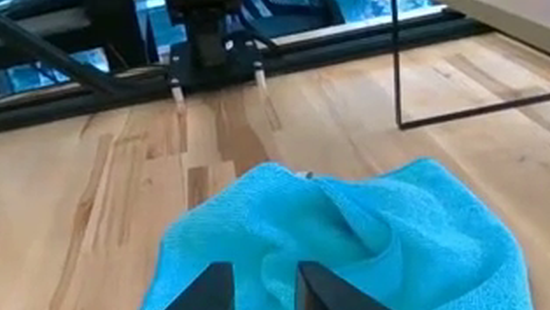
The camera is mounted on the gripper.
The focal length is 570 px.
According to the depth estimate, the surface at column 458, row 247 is 33 cm from the camera.
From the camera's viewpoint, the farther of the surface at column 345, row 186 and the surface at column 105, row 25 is the surface at column 105, row 25.
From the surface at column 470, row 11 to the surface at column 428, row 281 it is 17 cm.
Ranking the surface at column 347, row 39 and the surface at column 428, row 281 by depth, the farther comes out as the surface at column 347, row 39.
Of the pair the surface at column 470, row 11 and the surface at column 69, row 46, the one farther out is the surface at column 69, row 46.
